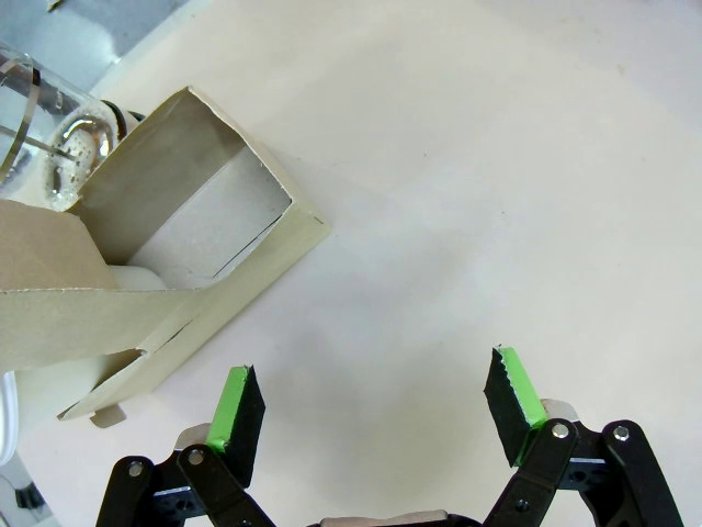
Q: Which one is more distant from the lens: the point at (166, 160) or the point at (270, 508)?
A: the point at (270, 508)
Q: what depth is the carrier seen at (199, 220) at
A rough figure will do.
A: 259 mm
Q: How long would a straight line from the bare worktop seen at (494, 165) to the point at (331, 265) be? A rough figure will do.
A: 119 mm
